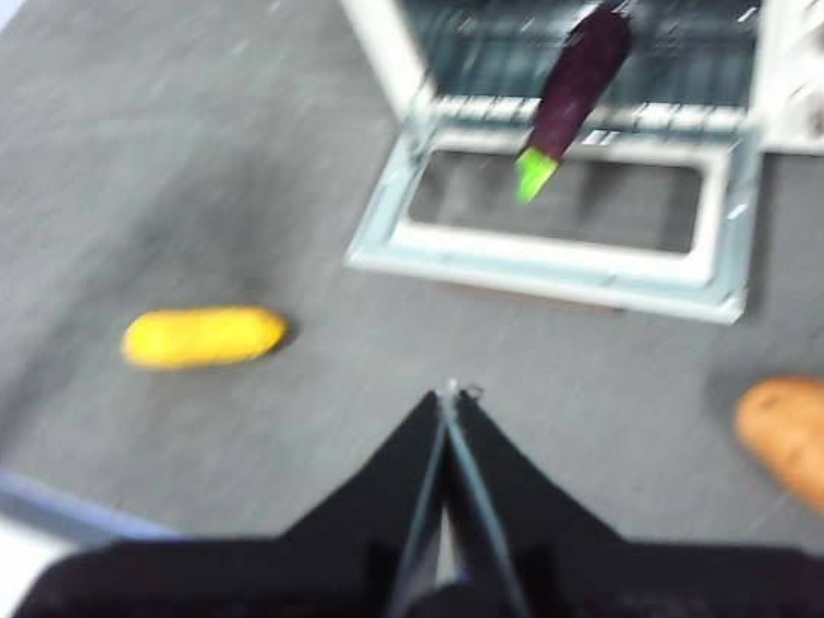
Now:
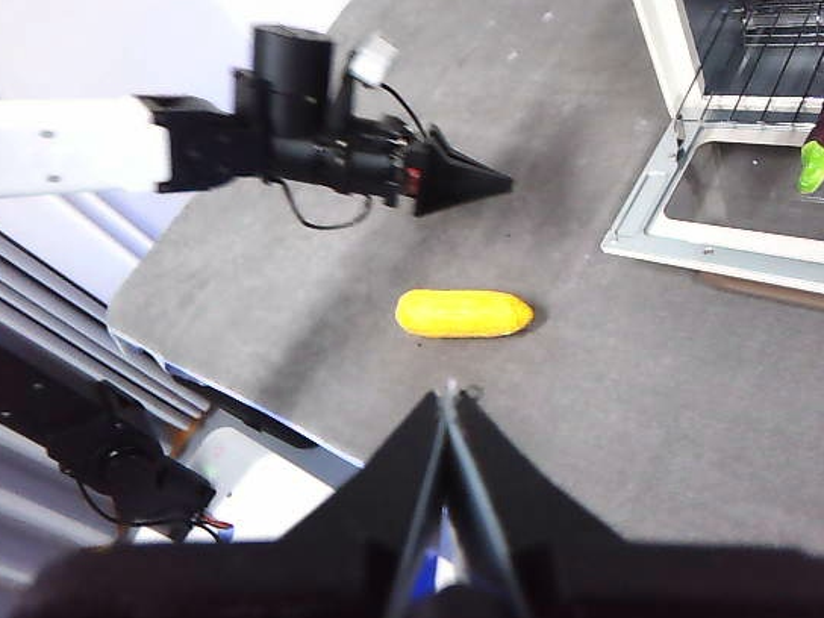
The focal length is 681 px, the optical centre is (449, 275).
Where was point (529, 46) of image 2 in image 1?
[258, 37]
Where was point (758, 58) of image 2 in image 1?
[478, 60]
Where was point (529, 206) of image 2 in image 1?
[271, 214]
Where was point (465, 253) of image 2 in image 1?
[205, 269]
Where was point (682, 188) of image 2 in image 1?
[422, 189]
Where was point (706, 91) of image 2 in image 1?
[438, 91]
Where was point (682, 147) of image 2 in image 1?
[417, 151]
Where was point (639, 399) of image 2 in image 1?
[396, 407]
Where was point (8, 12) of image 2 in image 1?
out of view
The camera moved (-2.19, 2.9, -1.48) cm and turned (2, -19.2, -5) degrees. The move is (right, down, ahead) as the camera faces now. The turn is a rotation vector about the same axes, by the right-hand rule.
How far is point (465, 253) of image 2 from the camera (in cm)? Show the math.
Match in image 1: (205, 269)
Lens distortion: small
Corrected for the turn = (205, 269) rotated by (-2, 19.2, 5) degrees = (443, 282)
Shift in y = 282 - 253 = 29 px
Pixels from centre = 282 - 275 = 7 px
Depth = (focal length * move down - pixels from centre * move ahead) / shift = (681 * 2.9 - 7 * (-1.48)) / 29 = (1974.9 - (-10.36)) / 29 = 1985.26 / 29 = 68.5 cm
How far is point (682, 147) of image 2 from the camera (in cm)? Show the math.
Match in image 1: (417, 151)
Lens distortion: small
Corrected for the turn = (417, 151) rotated by (-2, 19.2, 5) degrees = (661, 179)
Shift in y = 179 - 147 = 32 px
Pixels from centre = 179 - 275 = -96 px
Depth = (focal length * move down - pixels from centre * move ahead) / shift = (681 * 2.9 - (-96) * (-1.48)) / 32 = (1974.9 - 142.08) / 32 = 1832.82 / 32 = 57.3 cm
